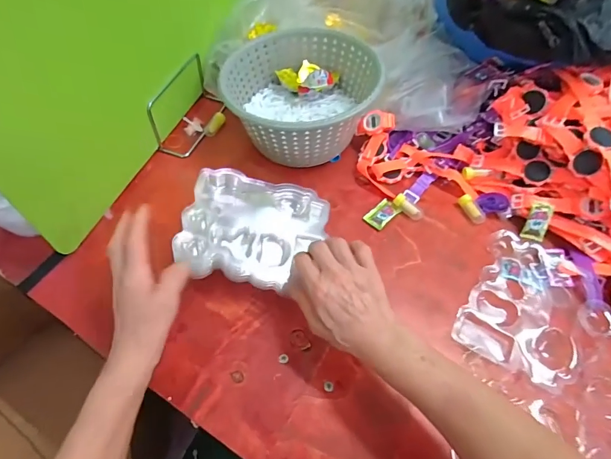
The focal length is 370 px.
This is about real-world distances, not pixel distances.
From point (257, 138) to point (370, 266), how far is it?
0.839 ft

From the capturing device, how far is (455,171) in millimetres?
575

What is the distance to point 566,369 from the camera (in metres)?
0.434

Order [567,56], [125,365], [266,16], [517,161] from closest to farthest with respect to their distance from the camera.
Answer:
[125,365], [567,56], [517,161], [266,16]

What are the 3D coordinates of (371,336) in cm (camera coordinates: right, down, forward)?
(6.1, 10.1, 35.1)

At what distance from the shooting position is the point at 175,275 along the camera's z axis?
0.355 m

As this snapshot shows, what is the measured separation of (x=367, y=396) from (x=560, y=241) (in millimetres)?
355

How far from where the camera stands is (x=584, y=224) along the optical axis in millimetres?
532

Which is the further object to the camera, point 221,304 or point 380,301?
point 221,304

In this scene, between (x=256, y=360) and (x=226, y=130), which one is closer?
(x=256, y=360)

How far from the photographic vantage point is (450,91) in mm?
575

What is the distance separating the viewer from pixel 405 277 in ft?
1.633

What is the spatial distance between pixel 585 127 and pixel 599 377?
0.316 metres

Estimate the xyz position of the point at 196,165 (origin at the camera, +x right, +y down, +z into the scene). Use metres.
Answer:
(-0.175, -0.101, 0.572)

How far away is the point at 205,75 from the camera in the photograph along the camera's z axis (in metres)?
0.604

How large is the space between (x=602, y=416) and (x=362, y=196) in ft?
1.213

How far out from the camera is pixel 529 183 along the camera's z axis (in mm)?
545

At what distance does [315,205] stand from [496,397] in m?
0.276

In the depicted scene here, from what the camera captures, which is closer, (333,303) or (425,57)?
(333,303)

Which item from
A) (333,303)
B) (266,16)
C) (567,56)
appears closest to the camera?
(333,303)

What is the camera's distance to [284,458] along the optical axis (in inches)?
14.67

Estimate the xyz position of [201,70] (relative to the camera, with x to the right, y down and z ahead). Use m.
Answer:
(-0.176, -0.265, 0.603)

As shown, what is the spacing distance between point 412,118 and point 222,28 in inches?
13.26
